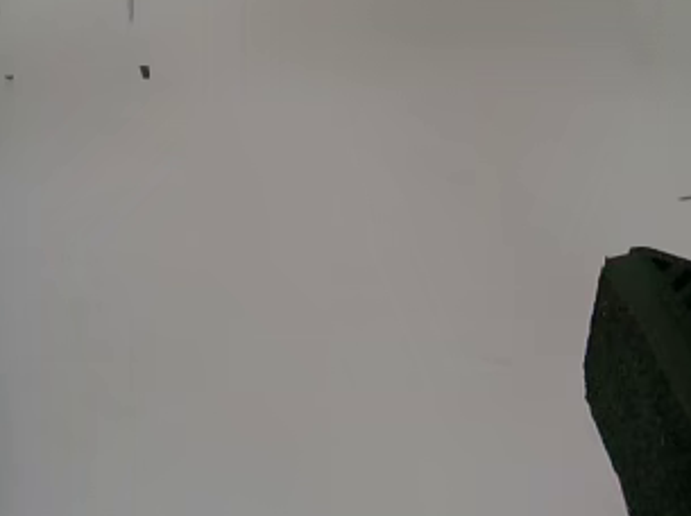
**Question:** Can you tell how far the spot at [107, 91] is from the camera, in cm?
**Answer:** 38.2

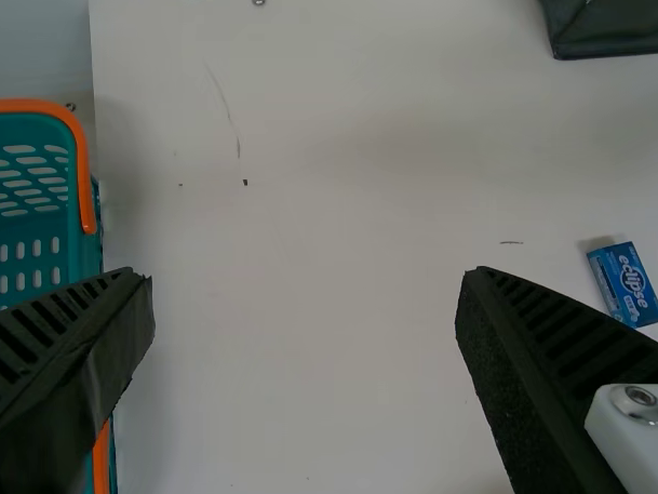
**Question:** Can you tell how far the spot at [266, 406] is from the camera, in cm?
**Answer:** 34.3

